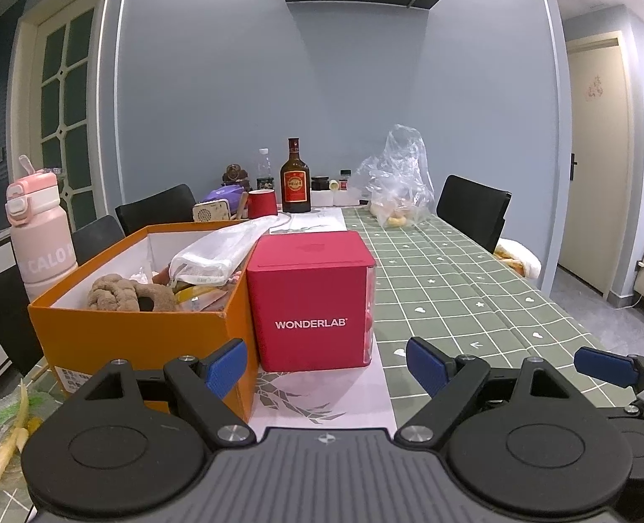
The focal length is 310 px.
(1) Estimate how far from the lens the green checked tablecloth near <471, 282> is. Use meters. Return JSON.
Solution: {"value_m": 0.501}
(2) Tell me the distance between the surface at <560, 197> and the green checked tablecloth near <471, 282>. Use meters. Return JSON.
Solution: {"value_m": 1.243}
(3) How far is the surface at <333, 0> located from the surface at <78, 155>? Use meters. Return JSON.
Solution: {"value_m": 1.426}
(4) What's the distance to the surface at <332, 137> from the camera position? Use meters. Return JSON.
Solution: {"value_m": 1.133}
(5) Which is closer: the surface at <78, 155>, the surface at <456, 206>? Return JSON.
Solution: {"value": "surface at <456, 206>"}
